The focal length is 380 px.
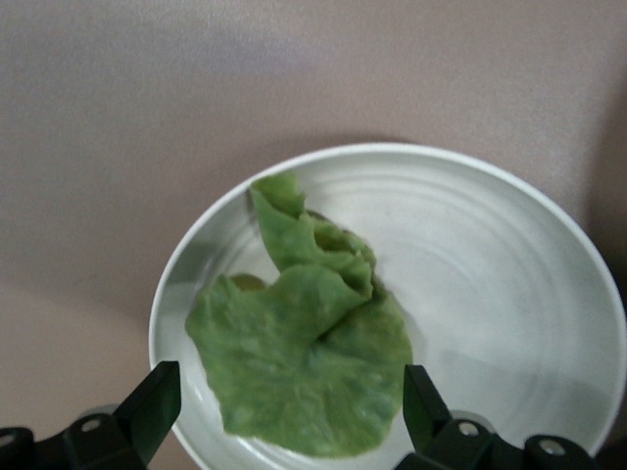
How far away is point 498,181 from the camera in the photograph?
0.133m

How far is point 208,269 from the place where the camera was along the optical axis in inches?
6.59

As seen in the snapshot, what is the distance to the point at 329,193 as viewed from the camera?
5.95 inches

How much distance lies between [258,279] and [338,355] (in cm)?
4.9

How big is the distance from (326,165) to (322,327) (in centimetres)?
6.6

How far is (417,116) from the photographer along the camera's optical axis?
0.491 ft

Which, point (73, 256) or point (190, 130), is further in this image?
point (73, 256)

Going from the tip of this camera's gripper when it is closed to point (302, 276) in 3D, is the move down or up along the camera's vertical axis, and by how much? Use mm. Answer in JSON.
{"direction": "up", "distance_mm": 48}

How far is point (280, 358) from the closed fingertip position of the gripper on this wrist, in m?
0.012

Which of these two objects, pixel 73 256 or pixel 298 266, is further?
pixel 73 256

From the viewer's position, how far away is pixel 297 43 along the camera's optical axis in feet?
0.480

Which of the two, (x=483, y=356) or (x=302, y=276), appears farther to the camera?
(x=483, y=356)

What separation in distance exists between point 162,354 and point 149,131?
0.098 metres

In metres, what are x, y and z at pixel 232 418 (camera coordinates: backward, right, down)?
(-0.188, -0.042, 0.089)

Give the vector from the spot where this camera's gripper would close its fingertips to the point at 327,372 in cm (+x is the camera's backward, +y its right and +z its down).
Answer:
(-1.0, 1.5, -0.1)

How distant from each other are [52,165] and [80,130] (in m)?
0.023

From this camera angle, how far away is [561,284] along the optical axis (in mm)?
148

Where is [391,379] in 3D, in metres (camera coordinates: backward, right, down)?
(-0.171, 0.034, 0.063)

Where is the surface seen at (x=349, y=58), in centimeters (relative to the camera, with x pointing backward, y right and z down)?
(-14.6, 1.3, -7.0)

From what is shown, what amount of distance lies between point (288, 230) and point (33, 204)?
0.129 m

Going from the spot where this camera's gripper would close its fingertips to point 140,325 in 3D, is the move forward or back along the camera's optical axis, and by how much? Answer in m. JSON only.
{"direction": "forward", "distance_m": 0.029}

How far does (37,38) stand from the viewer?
0.155m

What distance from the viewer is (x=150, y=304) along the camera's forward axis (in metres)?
0.189

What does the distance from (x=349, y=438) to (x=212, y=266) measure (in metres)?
0.108

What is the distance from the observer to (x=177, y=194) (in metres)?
0.170
